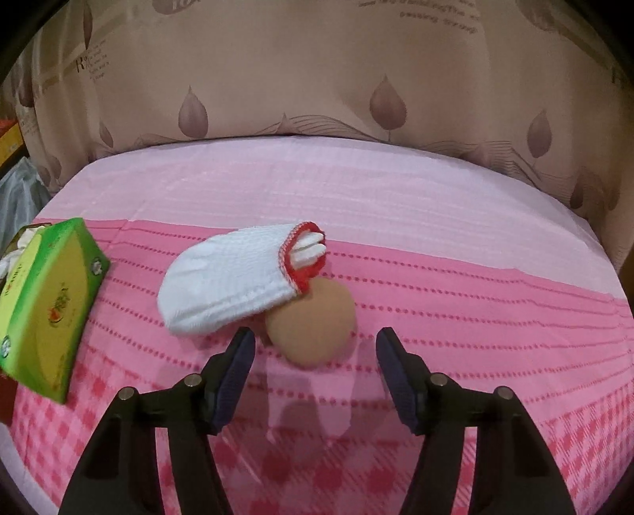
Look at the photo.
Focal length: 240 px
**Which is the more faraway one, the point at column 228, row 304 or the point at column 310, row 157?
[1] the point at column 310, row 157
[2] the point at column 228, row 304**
[1] the point at column 310, row 157

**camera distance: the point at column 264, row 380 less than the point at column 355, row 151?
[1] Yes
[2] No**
[1] Yes

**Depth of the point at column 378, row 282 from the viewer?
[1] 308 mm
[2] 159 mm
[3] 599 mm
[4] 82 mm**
[2] 159 mm

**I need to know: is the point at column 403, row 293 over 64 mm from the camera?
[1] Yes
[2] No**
[1] Yes

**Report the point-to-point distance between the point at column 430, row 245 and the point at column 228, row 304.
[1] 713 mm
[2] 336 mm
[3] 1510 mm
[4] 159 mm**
[4] 159 mm

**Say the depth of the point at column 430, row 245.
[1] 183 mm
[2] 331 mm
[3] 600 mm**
[1] 183 mm

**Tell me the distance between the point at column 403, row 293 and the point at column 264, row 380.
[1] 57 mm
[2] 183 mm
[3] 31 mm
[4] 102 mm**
[4] 102 mm

